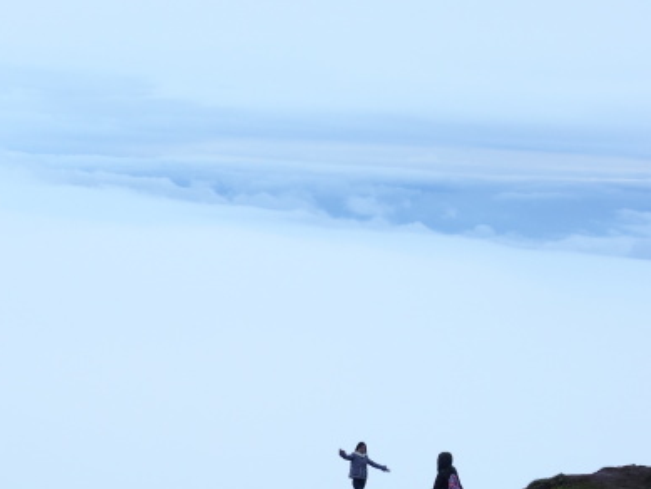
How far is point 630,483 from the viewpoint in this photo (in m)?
27.2

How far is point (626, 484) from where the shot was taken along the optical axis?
88.6 feet

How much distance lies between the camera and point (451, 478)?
27.9 meters

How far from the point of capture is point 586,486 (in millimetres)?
26519
